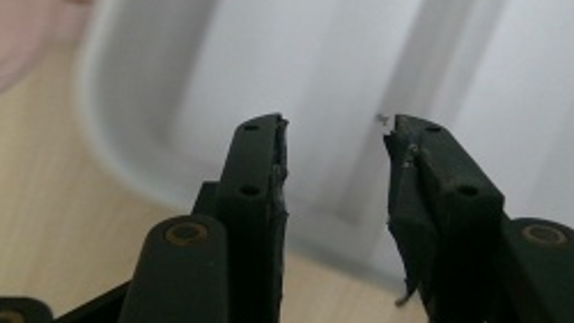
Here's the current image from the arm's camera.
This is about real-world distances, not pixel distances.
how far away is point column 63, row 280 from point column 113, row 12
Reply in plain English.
The 3D distance between point column 113, row 12 and point column 63, row 280 comes to 19.7 cm.
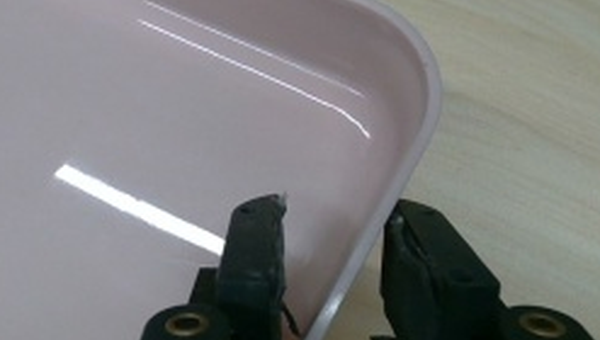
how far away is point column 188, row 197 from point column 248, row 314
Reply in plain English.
The 3D distance between point column 248, row 314 and point column 188, row 197 comes to 11.6 cm.
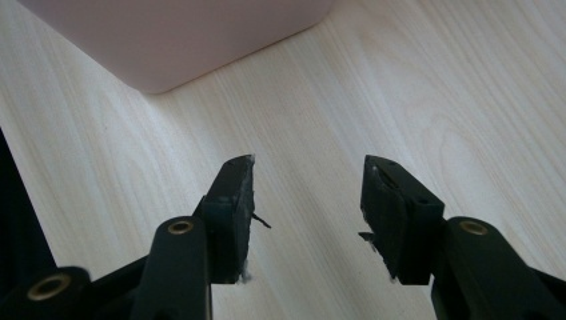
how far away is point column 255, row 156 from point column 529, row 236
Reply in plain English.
The 3D distance between point column 529, row 236 and point column 255, row 156 comes to 18.1 cm.
